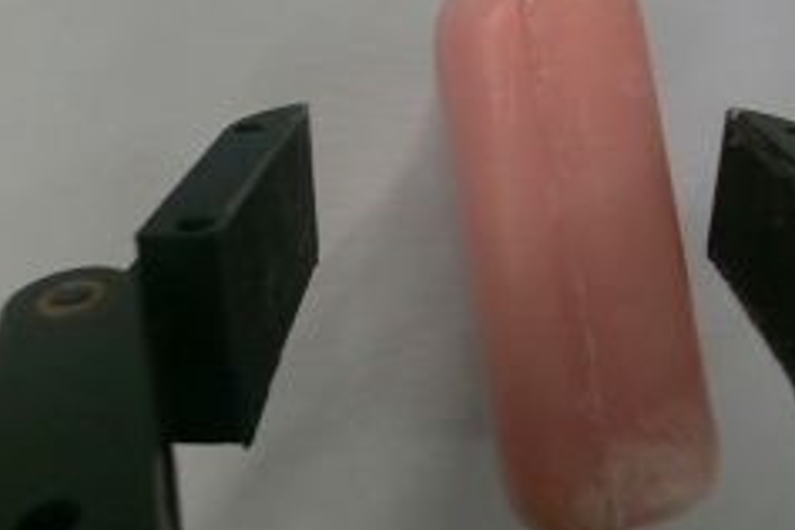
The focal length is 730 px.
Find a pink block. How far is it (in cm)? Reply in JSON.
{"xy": [605, 431], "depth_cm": 9.4}
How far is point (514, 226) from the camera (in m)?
0.099
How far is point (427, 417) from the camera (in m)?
0.146
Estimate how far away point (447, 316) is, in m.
0.148
